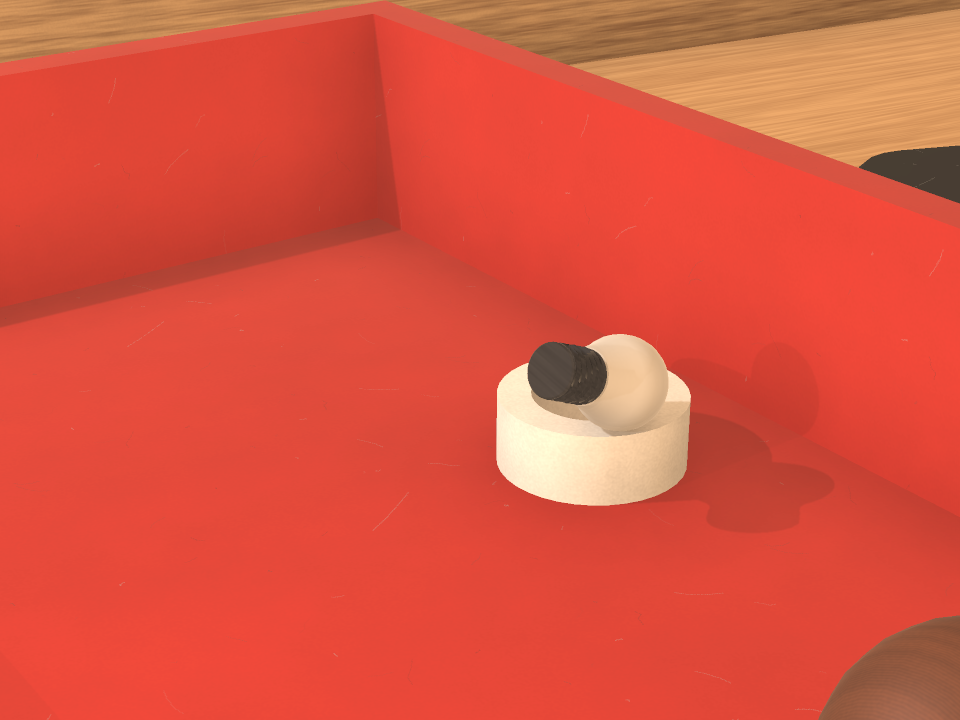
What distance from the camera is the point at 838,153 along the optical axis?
720 millimetres

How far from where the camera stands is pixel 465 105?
58.2cm

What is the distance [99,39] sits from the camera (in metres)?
0.73

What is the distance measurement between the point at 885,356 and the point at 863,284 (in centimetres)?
1.9

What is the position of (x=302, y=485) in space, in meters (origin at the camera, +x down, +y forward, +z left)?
(0.032, 0.465, 0.045)

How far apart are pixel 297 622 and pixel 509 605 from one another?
0.05 meters

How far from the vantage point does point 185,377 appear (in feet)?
1.72

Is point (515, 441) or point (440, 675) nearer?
point (440, 675)

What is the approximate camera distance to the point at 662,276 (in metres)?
0.52

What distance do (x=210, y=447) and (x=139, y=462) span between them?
0.02m

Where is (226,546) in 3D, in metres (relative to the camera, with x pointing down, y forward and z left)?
(0.044, 0.437, 0.060)

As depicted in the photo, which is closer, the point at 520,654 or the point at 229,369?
the point at 520,654

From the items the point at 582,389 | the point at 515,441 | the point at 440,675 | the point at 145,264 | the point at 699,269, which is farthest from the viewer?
the point at 145,264

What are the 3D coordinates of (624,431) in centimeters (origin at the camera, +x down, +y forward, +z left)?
(1.7, 45.1, -3.5)

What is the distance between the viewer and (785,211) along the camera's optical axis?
18.71 inches

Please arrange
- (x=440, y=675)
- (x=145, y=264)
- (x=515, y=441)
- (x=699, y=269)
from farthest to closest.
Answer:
(x=145, y=264) → (x=699, y=269) → (x=515, y=441) → (x=440, y=675)

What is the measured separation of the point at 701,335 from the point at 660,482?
0.07 meters

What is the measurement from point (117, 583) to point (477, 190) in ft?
0.70

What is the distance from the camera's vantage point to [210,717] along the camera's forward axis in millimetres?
375

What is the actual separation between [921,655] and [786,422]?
19.7cm

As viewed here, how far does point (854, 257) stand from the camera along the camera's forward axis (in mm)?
459

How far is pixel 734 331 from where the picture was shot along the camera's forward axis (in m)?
0.50
